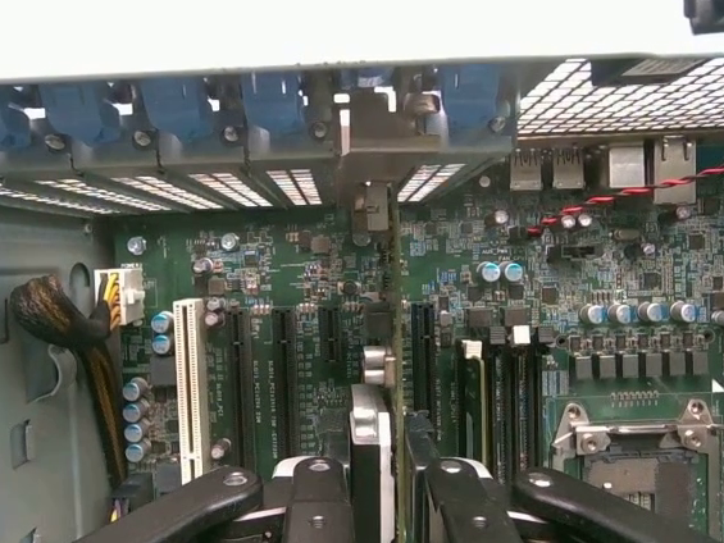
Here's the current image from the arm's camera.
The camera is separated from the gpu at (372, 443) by 5.5 inches.
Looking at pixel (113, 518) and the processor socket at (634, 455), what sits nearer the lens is pixel (113, 518).
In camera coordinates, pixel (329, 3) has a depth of 2.9 inches.
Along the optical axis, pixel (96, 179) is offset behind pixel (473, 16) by 2.1 inches.
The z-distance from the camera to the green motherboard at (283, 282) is 8.8 inches.
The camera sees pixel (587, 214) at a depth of 8.5 inches.
